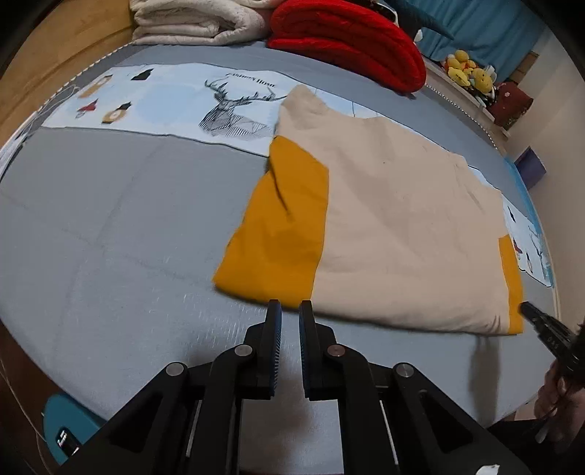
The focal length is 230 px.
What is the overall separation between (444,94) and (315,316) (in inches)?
56.86

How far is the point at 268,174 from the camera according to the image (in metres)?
0.267

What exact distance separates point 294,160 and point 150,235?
7.68 inches

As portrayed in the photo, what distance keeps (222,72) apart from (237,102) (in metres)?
0.162

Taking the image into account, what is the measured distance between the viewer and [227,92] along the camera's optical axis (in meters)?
0.356

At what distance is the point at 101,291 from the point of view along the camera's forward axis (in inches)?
6.85

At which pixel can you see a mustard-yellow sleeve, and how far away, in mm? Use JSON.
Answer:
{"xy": [281, 234], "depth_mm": 230}

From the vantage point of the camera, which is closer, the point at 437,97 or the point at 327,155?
the point at 327,155

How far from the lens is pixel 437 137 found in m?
0.516

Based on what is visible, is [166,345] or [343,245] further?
[343,245]

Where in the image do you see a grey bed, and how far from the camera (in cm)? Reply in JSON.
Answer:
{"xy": [109, 237], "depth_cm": 19.9}

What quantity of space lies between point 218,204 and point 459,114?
4.441ft

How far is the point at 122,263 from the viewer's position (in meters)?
0.193

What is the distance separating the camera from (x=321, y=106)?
0.337m

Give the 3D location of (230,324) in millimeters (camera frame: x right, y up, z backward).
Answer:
(-57, -73, -201)

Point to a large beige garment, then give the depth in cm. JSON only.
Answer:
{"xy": [402, 227], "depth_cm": 28.5}

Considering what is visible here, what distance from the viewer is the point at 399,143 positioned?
0.369 metres

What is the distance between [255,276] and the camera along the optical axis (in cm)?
21.0

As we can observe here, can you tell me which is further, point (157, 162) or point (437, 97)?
point (437, 97)

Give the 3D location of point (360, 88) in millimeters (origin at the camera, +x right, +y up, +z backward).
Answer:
(203, 468, -515)
